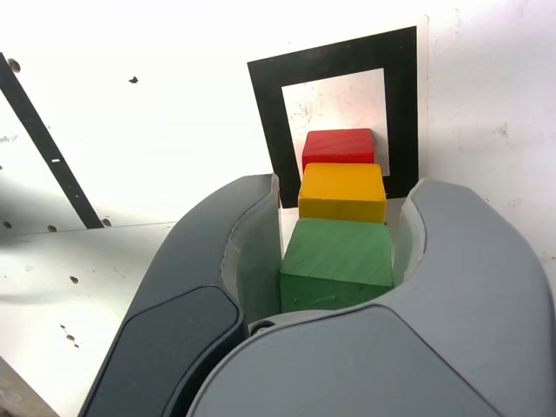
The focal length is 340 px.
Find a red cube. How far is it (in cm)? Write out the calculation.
Location: (339, 146)
Edges: (303, 151), (374, 143)
Span in pixels = √((374 − 303)² + (151 − 143)²) = 71 px
Real span ≈ 4.1 cm
Depth = focal length × real span ÷ span in pixels = 340 × 4.1 ÷ 71 = 19.6 cm
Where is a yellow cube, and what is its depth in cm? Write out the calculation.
Location: (343, 192)
Edges: (300, 191), (384, 193)
Span in pixels = √((384 − 300)² + (193 − 191)²) = 84 px
Real span ≈ 3.9 cm
Depth = focal length × real span ÷ span in pixels = 340 × 3.9 ÷ 84 = 15.8 cm
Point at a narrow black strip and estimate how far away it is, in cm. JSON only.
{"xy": [43, 140], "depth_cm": 26.7}
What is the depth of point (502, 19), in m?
0.172
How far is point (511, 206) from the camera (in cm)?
22.4
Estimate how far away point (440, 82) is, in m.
0.193
